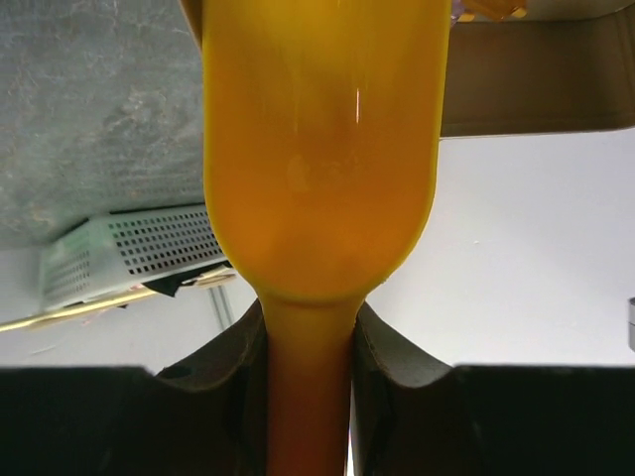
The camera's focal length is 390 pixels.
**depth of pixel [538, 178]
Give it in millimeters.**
539 mm

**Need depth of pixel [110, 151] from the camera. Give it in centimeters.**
31.9 cm

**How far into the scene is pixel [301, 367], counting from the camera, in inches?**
3.9 in

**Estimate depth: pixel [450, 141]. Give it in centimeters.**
59.5 cm

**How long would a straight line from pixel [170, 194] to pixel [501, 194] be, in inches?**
18.8 in

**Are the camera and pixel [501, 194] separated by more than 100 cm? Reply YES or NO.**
NO

